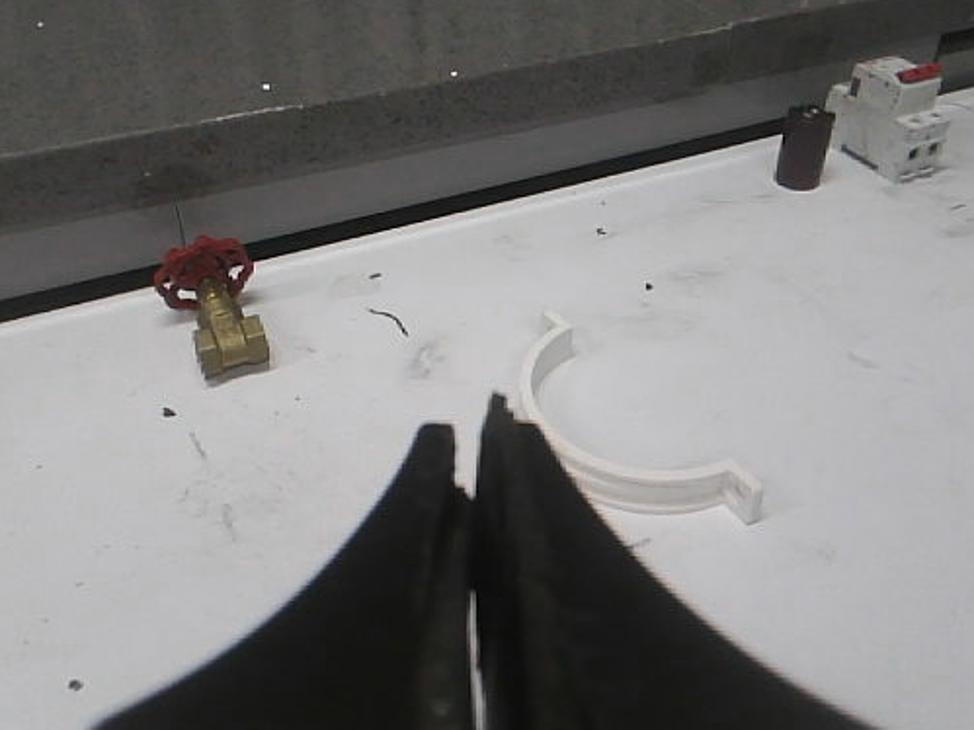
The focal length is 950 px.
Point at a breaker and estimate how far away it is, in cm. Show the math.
Position in the image: (892, 125)
Endpoints: (879, 60), (896, 180)
Size in pixels = √((896 - 879)² + (180 - 60)²) = 121 px
Actual size ≈ 8.3 cm
Distance from the camera = focal length × actual size / size in pixels = 950 × 8.3 / 121 = 65.2 cm
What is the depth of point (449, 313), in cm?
53.8
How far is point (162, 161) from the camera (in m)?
0.520
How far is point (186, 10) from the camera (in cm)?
65.9
